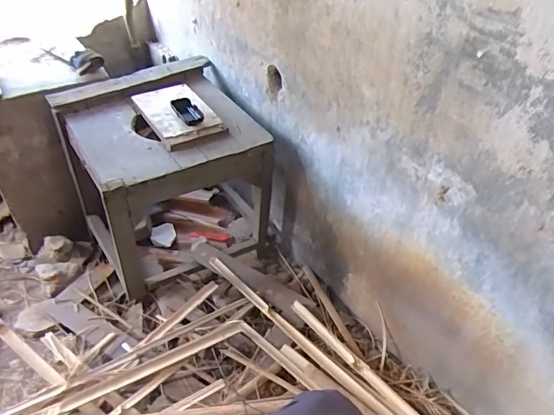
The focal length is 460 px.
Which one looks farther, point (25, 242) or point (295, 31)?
point (25, 242)

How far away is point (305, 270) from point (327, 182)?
0.33 meters

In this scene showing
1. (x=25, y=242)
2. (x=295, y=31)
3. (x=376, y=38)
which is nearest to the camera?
(x=376, y=38)

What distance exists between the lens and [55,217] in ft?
4.41

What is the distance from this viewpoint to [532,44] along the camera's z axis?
589mm

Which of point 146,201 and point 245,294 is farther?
point 245,294

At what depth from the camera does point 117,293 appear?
123.3cm

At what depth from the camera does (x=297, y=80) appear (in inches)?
40.93

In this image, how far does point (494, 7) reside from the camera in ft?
2.02

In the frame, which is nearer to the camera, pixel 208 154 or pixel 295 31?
pixel 295 31

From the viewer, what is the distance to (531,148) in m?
0.65

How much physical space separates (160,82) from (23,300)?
0.69m

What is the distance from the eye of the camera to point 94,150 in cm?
109.1

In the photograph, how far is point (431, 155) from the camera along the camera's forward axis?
797 millimetres

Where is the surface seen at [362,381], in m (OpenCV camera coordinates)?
(0.191, 0.390, 1.033)

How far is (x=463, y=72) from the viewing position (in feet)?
2.26

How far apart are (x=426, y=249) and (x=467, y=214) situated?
0.14m

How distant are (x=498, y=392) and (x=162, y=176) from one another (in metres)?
0.80

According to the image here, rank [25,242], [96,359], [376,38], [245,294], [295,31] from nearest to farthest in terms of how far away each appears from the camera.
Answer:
[376,38] → [295,31] → [96,359] → [245,294] → [25,242]

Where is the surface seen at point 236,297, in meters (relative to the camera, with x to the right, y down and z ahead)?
(-0.111, 0.246, 1.261)

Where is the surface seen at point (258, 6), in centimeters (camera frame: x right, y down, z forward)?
(-4.1, -45.8, 105.1)

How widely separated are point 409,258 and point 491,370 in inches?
10.13

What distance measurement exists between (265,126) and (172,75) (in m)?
0.31
